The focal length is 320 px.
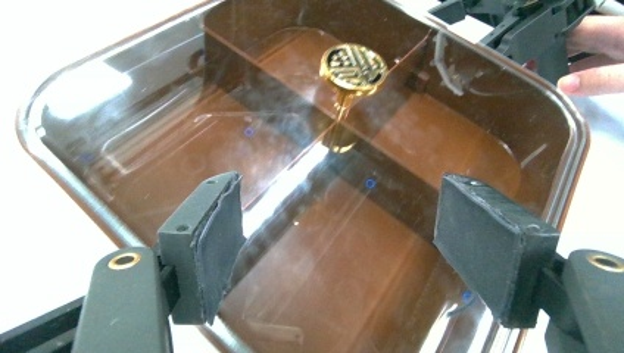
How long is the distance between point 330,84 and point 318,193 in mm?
84

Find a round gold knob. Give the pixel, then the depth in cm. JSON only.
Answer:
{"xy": [353, 68], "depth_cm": 16.1}

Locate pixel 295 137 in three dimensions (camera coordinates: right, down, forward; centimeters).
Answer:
(-1.3, -2.9, 23.6)

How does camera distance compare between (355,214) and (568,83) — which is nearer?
(355,214)

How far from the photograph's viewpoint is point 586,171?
269mm

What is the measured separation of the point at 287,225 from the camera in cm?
20.4

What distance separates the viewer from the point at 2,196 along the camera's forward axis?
0.193 meters

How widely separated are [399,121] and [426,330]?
0.156 metres

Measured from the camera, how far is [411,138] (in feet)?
0.836

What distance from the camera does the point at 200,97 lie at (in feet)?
0.812

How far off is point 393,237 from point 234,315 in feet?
0.354

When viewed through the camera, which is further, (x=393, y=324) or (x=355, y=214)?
(x=355, y=214)

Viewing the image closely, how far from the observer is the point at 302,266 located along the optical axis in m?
0.192

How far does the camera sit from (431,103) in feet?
0.914

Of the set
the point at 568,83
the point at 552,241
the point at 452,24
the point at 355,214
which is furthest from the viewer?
the point at 452,24

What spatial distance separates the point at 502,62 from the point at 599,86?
3.71 inches

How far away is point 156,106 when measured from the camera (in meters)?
0.232

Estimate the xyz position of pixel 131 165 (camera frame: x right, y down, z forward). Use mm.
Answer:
(-120, -8, 211)

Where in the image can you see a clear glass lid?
[309,221]
